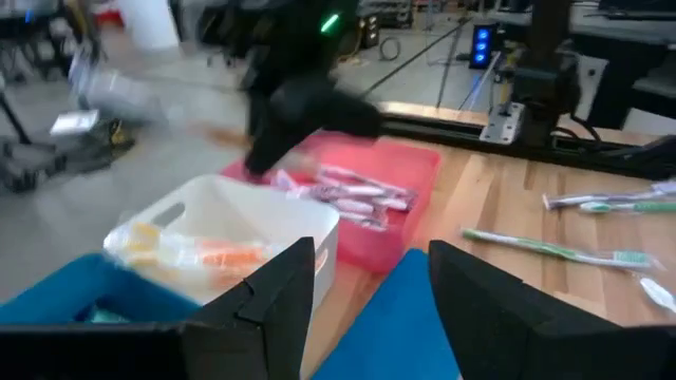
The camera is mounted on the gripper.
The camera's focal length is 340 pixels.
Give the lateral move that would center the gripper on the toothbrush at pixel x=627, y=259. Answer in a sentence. The lateral shift required before the jaws line up with the toothbrush at pixel x=627, y=259 is 0.294 m to the right.
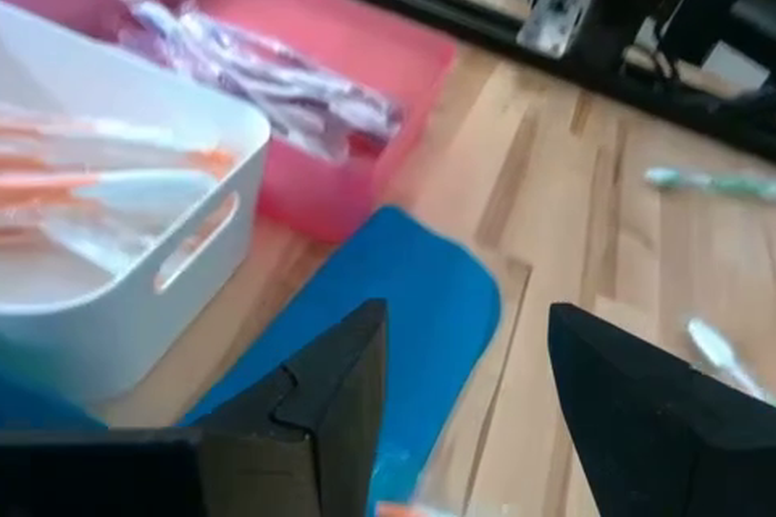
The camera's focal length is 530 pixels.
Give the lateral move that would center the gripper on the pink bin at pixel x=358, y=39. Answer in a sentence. The lateral shift required before the jaws line up with the pink bin at pixel x=358, y=39 is 0.061 m to the left.
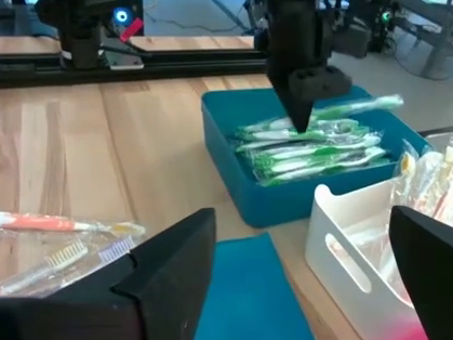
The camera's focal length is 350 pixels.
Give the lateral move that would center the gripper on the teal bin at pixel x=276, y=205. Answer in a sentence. The lateral shift required before the jaws line up with the teal bin at pixel x=276, y=205 is 0.013 m to the left.
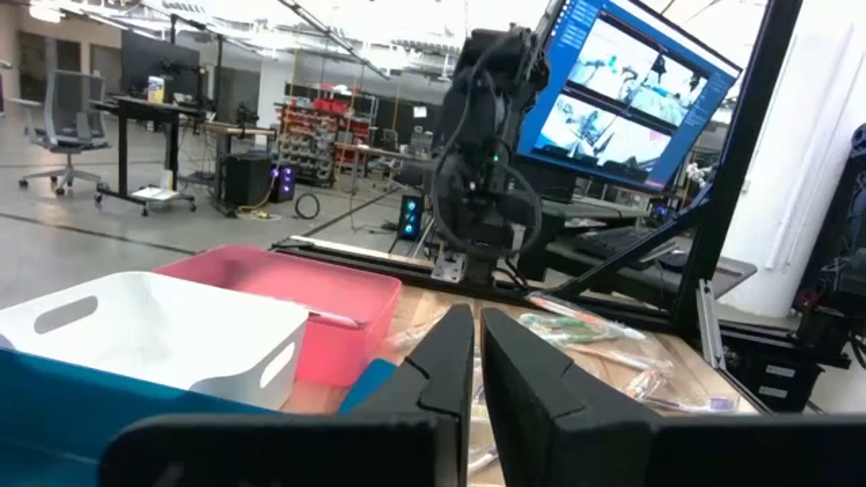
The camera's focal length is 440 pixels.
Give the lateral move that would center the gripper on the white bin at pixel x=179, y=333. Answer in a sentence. The lateral shift required before the jaws line up with the white bin at pixel x=179, y=333 is 0.236 m to the left.
